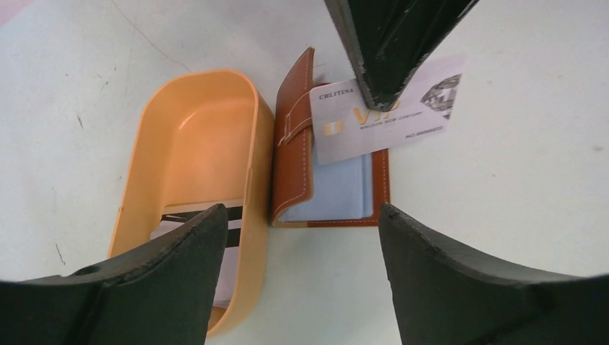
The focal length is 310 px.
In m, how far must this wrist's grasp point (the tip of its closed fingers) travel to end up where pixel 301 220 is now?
0.07

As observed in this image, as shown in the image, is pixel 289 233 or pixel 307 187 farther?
pixel 289 233

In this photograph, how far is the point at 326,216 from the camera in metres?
0.22

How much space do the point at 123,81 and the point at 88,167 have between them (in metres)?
0.10

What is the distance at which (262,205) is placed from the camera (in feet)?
0.70

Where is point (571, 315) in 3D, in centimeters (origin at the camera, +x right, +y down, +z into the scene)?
(4.0, 2.1, 4.6)

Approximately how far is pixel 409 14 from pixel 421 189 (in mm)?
118

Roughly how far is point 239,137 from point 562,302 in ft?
0.78

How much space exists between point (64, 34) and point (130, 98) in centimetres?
17.8

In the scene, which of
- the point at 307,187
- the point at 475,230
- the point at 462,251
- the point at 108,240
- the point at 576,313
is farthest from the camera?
the point at 108,240

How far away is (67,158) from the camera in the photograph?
316mm

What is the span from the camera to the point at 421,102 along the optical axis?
174 millimetres

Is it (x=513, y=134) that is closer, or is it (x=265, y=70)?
(x=513, y=134)

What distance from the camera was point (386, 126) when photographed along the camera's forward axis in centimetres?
18.1

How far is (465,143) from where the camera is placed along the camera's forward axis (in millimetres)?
210

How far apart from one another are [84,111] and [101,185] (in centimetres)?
10.2

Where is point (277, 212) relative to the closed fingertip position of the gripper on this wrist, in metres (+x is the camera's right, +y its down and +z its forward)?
(-0.015, 0.005, 0.033)

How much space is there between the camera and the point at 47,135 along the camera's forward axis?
337 millimetres

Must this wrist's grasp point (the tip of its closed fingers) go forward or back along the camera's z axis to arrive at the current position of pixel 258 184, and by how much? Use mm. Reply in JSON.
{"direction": "forward", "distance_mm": 59}

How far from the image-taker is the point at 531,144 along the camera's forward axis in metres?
0.20

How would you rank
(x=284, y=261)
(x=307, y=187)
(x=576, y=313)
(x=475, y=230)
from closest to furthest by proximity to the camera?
1. (x=576, y=313)
2. (x=307, y=187)
3. (x=475, y=230)
4. (x=284, y=261)

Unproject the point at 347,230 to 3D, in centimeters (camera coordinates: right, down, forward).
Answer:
(2.8, 3.9, 21.3)

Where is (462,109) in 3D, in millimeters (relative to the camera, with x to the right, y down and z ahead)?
(111, -45, 218)

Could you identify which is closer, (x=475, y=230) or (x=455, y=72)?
(x=455, y=72)

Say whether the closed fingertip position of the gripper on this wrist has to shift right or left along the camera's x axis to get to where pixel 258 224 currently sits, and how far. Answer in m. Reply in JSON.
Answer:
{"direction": "left", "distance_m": 0.030}

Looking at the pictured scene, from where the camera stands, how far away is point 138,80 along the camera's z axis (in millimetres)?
323

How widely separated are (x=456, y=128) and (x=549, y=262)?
0.10 meters
